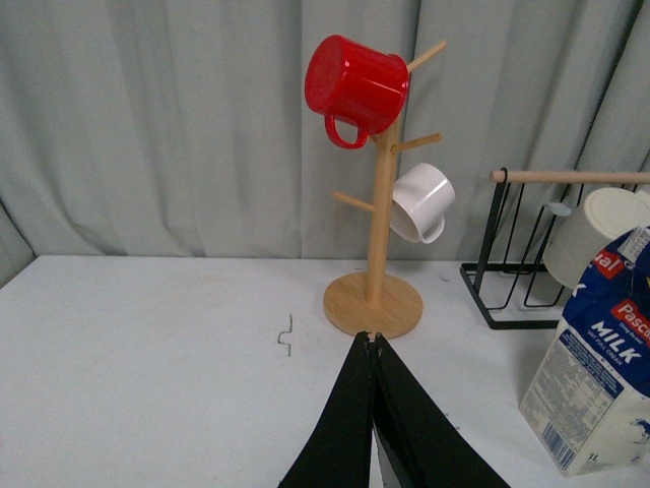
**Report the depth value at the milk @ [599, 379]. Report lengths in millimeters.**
303 millimeters

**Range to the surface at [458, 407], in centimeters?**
39.8 centimeters

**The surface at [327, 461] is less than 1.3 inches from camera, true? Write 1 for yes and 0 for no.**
0

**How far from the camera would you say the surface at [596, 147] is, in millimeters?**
508 millimeters

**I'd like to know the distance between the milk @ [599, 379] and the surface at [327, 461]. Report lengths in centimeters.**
32.5 centimeters

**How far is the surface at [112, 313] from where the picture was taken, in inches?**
20.0 inches

